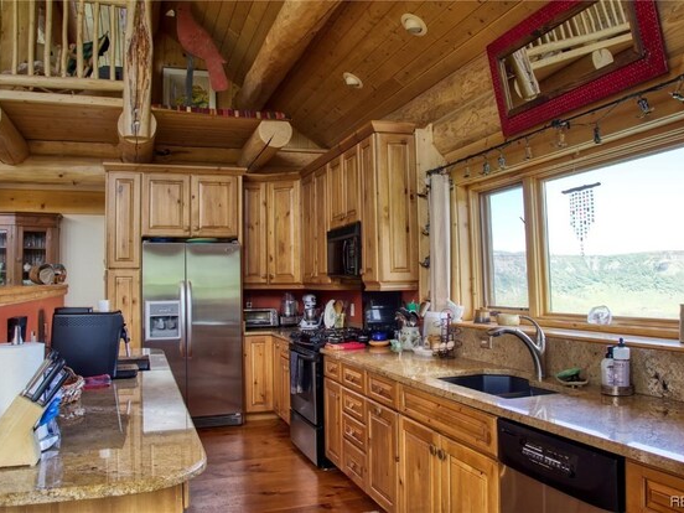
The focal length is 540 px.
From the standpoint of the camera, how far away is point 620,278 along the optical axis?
261 cm

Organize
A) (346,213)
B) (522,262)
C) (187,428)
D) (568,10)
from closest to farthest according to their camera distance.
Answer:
1. (187,428)
2. (568,10)
3. (522,262)
4. (346,213)

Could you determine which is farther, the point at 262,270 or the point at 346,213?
the point at 262,270

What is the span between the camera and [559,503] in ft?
5.60

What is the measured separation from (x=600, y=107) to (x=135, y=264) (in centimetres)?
426

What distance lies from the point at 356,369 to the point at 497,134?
5.40ft

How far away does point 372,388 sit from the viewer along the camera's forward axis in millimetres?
3123

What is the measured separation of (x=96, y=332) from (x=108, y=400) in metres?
0.49

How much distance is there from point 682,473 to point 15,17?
4901 millimetres

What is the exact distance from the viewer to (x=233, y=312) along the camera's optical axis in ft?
17.4

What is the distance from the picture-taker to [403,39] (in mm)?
3515

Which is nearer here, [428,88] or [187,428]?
[187,428]

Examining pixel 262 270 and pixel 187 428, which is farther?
pixel 262 270

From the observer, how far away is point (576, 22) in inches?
95.4

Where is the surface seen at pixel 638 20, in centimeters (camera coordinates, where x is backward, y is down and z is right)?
(-212, -94, 118)

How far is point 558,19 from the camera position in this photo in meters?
2.49

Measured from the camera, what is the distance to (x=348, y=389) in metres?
3.47

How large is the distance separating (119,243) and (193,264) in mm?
724

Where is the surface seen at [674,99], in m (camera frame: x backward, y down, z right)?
(-2.09, -0.61, 1.30)

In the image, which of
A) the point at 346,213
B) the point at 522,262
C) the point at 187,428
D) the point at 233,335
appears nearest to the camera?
the point at 187,428

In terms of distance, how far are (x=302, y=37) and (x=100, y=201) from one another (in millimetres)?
3911

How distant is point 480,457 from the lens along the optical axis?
2107mm

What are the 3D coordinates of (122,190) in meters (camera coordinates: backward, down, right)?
(-5.23, -0.64, -2.12)
